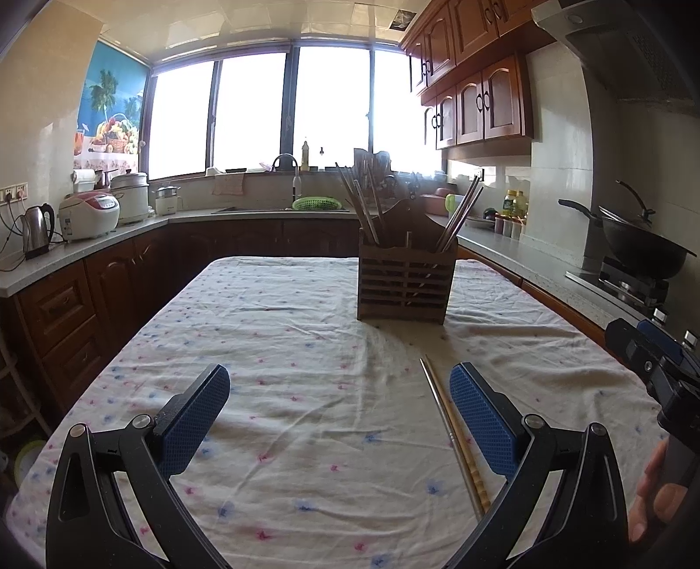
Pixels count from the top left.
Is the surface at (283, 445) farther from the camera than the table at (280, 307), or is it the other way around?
The table at (280, 307)
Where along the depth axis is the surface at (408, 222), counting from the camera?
0.413 metres
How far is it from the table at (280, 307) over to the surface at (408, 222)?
0.249 metres
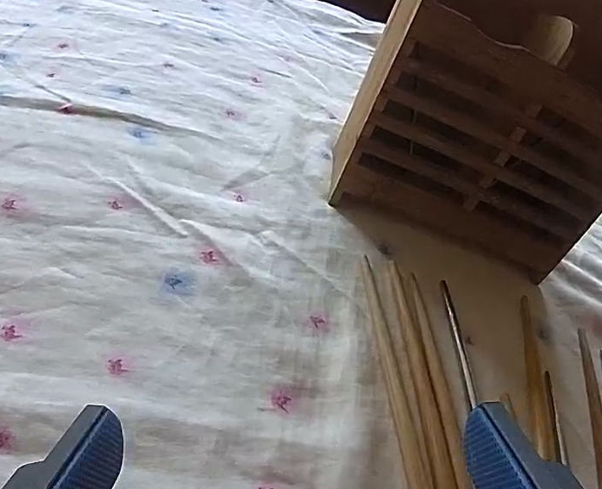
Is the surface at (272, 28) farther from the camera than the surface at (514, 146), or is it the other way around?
The surface at (272, 28)
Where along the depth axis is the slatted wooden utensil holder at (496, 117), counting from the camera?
0.234 metres
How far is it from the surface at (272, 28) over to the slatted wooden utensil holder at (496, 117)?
0.248 metres
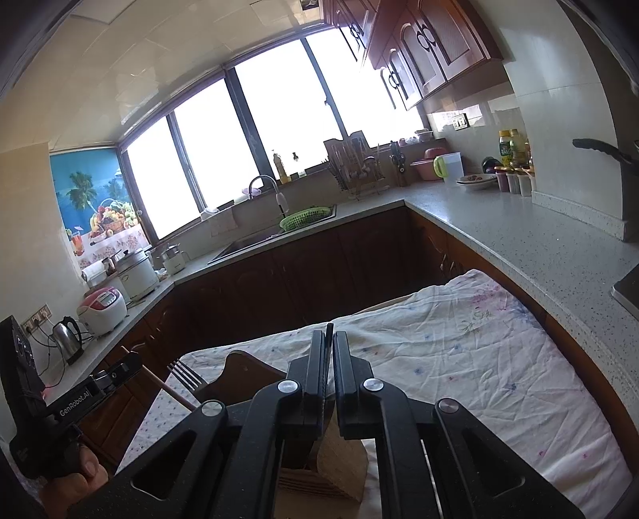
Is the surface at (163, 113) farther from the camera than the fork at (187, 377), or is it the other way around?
The surface at (163, 113)
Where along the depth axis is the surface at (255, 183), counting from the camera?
1.675 metres
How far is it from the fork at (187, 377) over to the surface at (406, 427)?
0.237 metres
